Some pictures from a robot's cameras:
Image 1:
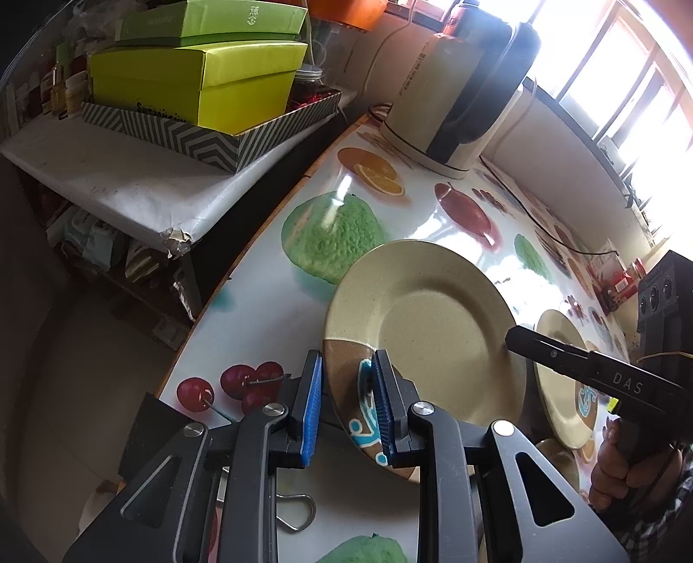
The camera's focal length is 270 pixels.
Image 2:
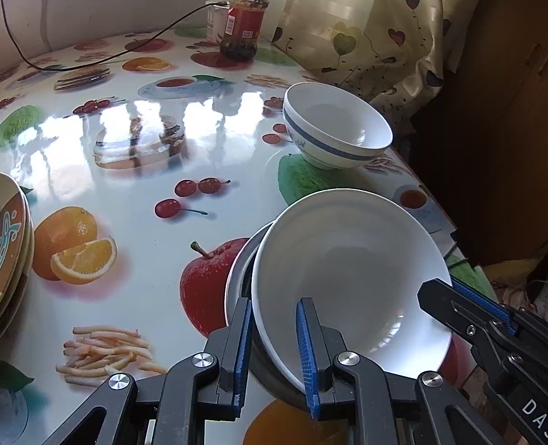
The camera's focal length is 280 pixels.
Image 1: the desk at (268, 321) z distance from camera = 14.0 centimetres
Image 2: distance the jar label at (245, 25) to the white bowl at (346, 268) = 41.3 centimetres
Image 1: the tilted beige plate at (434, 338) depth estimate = 15.4 centimetres
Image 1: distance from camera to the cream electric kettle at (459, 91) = 21.3 centimetres
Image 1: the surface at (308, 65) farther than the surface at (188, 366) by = 15.4 centimetres
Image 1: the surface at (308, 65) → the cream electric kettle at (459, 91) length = 20.5 centimetres
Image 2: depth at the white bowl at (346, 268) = 15.5 centimetres
